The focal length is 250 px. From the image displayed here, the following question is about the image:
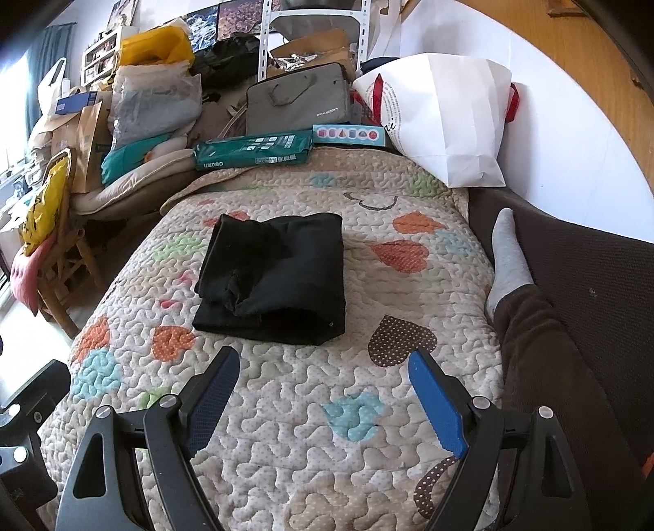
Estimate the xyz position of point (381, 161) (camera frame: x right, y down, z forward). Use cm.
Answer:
(14.9, -31.2, 58.9)

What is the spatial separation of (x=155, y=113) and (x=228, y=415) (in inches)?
36.28

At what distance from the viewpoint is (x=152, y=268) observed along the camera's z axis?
0.346 meters

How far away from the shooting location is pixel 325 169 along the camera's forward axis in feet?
1.950

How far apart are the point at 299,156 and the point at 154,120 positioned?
55.7 centimetres

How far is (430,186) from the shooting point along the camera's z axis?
569 millimetres

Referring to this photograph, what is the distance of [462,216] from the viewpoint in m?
0.533

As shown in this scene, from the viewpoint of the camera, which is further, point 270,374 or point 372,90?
point 372,90

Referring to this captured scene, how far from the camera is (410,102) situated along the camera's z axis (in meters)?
0.452

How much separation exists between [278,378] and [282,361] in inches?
0.88

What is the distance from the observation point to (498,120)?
0.363 metres

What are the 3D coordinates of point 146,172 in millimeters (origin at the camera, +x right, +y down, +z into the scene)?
(-486, -300, 514)

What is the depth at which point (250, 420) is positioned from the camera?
0.199 meters

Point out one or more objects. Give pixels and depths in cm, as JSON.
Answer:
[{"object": "black pants", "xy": [278, 281], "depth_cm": 26.5}, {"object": "grey laptop bag", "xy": [298, 102], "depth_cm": 67.9}, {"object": "grey sock", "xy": [507, 261], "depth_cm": 31.3}, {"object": "white paper bag", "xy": [445, 119], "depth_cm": 40.8}, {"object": "green package", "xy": [254, 150], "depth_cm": 56.4}]

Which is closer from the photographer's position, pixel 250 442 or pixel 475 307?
pixel 250 442

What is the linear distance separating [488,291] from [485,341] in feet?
0.409

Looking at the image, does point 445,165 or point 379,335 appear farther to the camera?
point 445,165

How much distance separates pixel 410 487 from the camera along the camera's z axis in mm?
144
